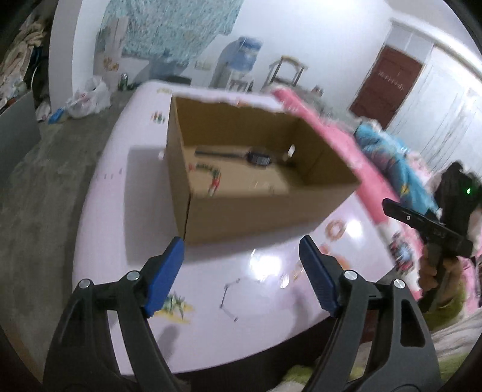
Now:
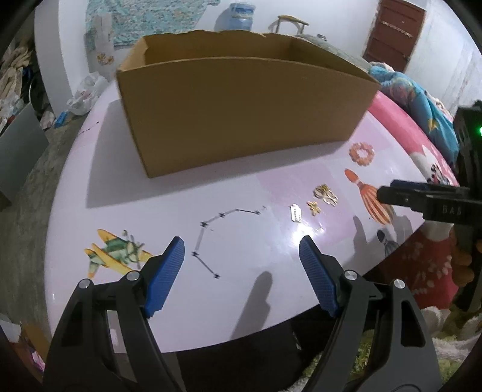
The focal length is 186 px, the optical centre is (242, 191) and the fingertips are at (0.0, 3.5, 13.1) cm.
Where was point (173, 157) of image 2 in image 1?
[207, 237]
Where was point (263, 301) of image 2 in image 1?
[261, 335]
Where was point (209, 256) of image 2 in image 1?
[230, 307]
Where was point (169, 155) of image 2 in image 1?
[205, 236]
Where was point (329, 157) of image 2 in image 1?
[310, 235]
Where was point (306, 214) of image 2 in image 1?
[291, 282]
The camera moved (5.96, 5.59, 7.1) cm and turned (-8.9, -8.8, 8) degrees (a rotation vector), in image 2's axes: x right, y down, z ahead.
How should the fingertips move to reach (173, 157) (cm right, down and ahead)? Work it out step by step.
Same point in image 1: (207, 237)
Lens distortion: small
With the camera's turn undone = (207, 237) rotated by (8.9, 8.8, -8) degrees = (241, 209)
Disparity in x = 241 - 173 = 68 px
Pixels from centre = 241 - 242 = -1 px
Depth = (focal length * move right - pixels from centre * move ahead) / disparity = (186 * 5.96 - (-1) * 7.1) / 68 = (1108.56 - (-7.1)) / 68 = 1115.66 / 68 = 16.4 cm
Right of the camera ≈ -6.5 cm
Down from the camera ≈ -3.3 cm
From the fingertips = (right, down, depth) - fingertips = (-6.5, -3.3, 16.4) - (0.0, 3.5, 13.1) = (-6.5, -6.8, 3.3) cm
Between the fingers? no
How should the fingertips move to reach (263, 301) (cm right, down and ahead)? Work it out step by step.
Same point in image 1: (261, 335)
Lens distortion: too large to triangulate
Estimated depth ≈ 12.3 cm
Right of the camera ≈ 1.6 cm
Down from the camera ≈ 8.4 cm
From the fingertips = (right, down, depth) - fingertips = (1.6, 8.4, 12.3) - (0.0, 3.5, 13.1) = (1.6, 4.9, -0.8) cm
Between the fingers? no
